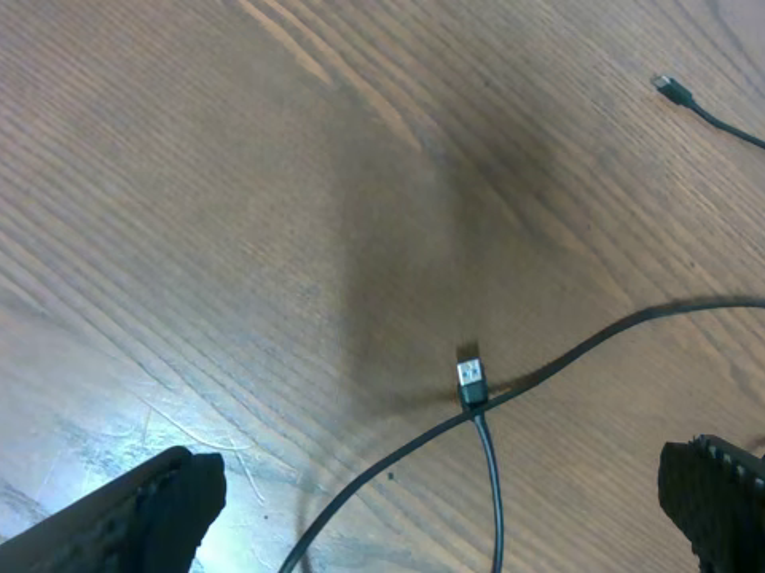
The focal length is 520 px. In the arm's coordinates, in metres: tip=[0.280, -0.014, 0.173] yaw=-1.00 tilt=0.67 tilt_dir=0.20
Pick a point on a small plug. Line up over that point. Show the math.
Small plug: pixel (665, 85)
Where the gripper would land: (340, 407)
Error right in the picture ~ 0.208 m
Error up in the picture ~ 0.213 m
Picture right, in the arm's axes = (cos(yaw), sin(yaw)) = (cos(-1.00), sin(-1.00)) = (0.540, -0.841)
Picture up, in the arm's axes = (-sin(yaw), cos(yaw)) = (0.841, 0.540)
Move = error right * picture right + error up * picture up = 0.208 * (0.540, -0.841) + 0.213 * (0.841, 0.540) = (0.291, -0.060) m
Target = tip + move = (0.280, -0.014) + (0.291, -0.060) = (0.571, -0.074) m
Distance to move = sqrt(0.291**2 + (-0.060)**2) = 0.297 m
Lined up to begin with (within 0.02 m)? 0.297 >= 0.02, so no
